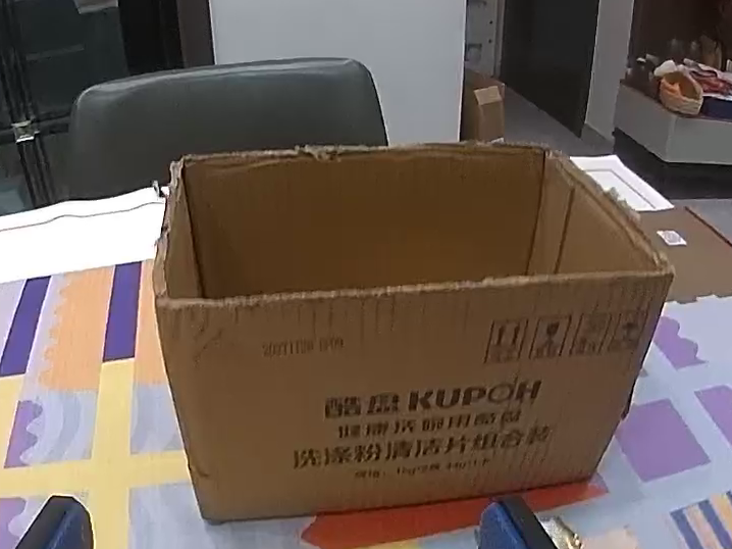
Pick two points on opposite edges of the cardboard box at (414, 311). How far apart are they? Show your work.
Actual size ≈ 20.5 cm
Opposite edges: (403, 147), (428, 500)
Apparent size = sqrt((428 - 403)^2 + (500 - 147)^2) = 354 px
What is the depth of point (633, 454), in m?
0.356
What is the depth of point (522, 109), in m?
3.019
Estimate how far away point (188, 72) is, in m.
0.692
